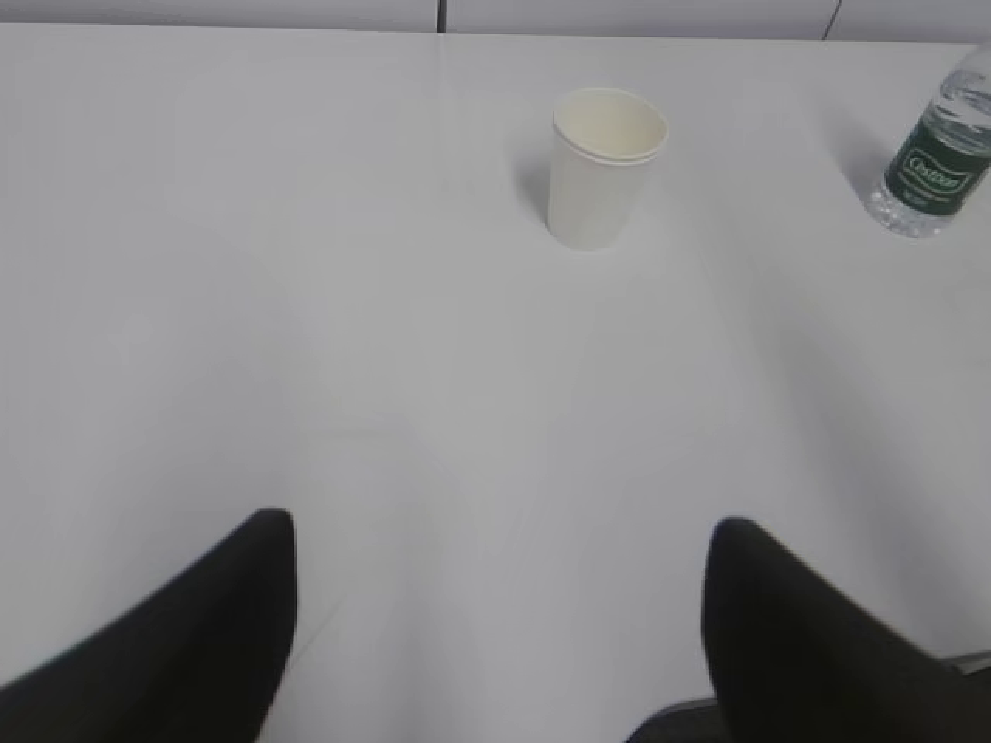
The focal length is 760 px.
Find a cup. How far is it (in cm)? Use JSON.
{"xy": [603, 166], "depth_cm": 44.9}
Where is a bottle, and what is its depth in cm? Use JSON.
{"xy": [936, 160], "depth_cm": 52.3}
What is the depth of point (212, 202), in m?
0.507
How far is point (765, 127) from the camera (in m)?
0.631
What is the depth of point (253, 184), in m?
0.522
